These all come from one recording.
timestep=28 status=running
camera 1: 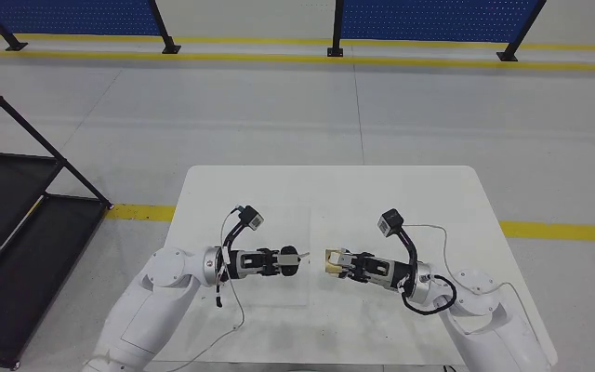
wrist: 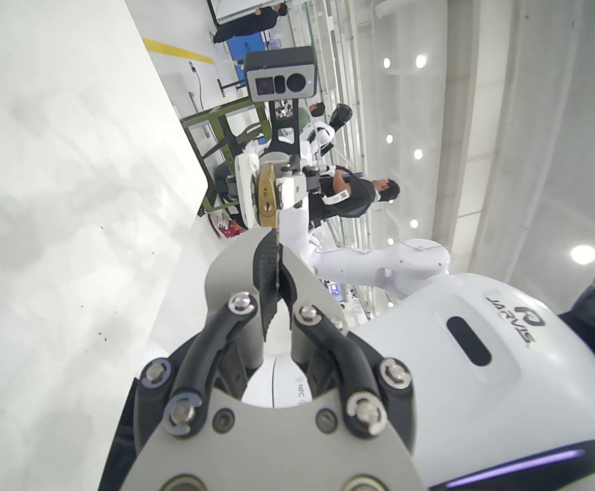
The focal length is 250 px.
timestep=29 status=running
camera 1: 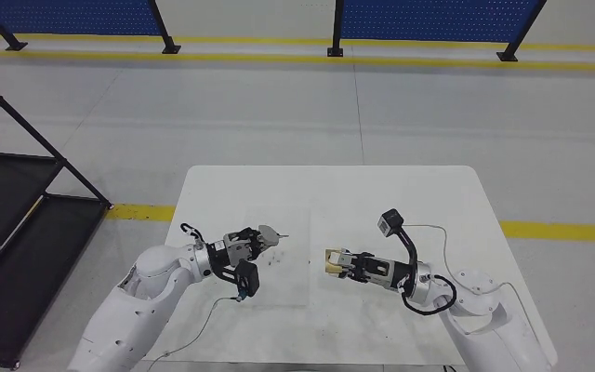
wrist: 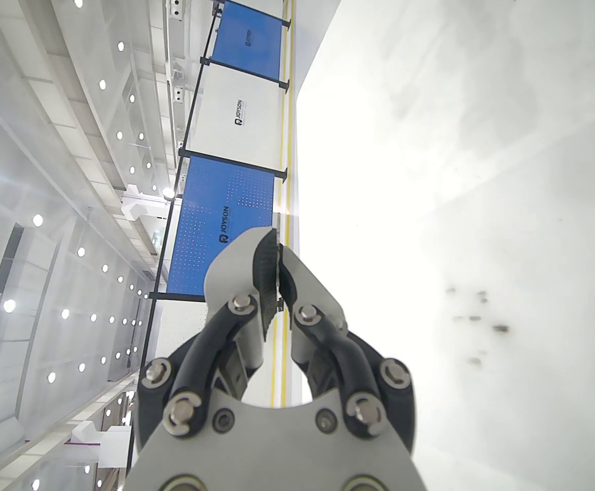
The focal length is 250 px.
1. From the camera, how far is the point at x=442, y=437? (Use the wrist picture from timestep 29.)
About 19 cm.
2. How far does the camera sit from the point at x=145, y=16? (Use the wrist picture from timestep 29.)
It's about 406 cm away.
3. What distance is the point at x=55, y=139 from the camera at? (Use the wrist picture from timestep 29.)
I'd estimate 358 cm.
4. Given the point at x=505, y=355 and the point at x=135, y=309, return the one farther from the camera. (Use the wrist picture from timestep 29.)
The point at x=135, y=309 is the more distant one.
